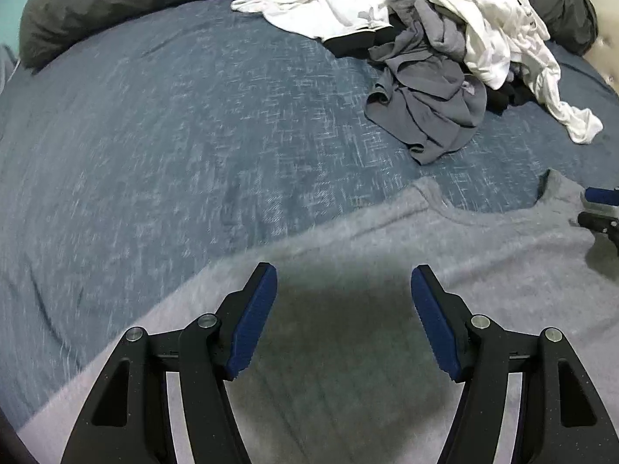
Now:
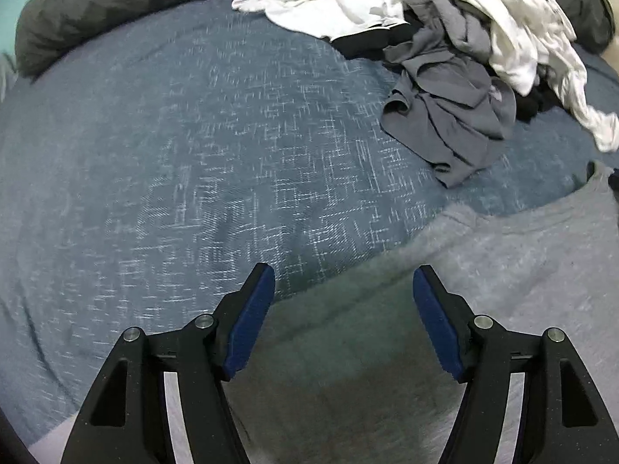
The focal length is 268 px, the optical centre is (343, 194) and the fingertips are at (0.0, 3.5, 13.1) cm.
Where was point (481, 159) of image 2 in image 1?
[452, 142]
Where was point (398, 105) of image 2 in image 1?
[380, 96]
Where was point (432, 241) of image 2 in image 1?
[396, 206]
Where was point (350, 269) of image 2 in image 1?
[336, 224]
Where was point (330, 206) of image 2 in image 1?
[321, 176]
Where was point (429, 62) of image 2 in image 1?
[408, 60]
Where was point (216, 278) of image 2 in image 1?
[226, 231]
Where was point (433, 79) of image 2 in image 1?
[411, 75]
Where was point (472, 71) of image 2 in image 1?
[447, 68]
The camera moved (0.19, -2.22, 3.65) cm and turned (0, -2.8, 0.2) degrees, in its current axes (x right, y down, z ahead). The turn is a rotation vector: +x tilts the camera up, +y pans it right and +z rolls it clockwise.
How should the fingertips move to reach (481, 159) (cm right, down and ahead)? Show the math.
Same point in image 1: (452, 142)
Lens distortion: significant, but it mostly cancels in the depth
Corrected for the turn = (452, 142) rotated by (0, 2.8, -0.2) degrees = (467, 140)
Parallax in y = 140 − 159 = -19 px
Pixels from centre = 140 − 194 = -54 px
Depth = (focal length × move down − pixels from centre × move ahead) / parallax = (268 × (-2.22) − (-54) × 3.65) / (-19) = (-594.96 − (-197.1)) / (-19) = -397.86 / (-19) = 20.9 cm
Right of the camera ≈ 12.0 cm
Down from the camera ≈ -3.0 cm
From the fingertips = (right, down, depth) − fingertips = (12.0, -3.0, 20.9) − (0.0, 3.5, 13.1) = (12.0, -6.5, 7.8) cm
Would closing now pinch that exact spot? no
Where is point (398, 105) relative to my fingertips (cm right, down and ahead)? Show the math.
Same point in image 1: (380, 96)
Lens distortion: small
Corrected for the turn = (380, 96) rotated by (0, 2.8, -0.2) degrees = (393, 95)
Parallax in y = 95 − 105 = -10 px
Pixels from centre = 95 − 194 = -99 px
Depth = (focal length × move down − pixels from centre × move ahead) / parallax = (268 × (-2.22) − (-99) × 3.65) / (-10) = (-594.96 − (-361.35)) / (-10) = -233.61 / (-10) = 23.4 cm
Right of the camera ≈ 5.1 cm
Down from the camera ≈ -8.2 cm
From the fingertips = (right, down, depth) − fingertips = (5.1, -8.2, 23.4) − (0.0, 3.5, 13.1) = (5.1, -11.7, 10.3) cm
Would closing now pinch that exact spot? no
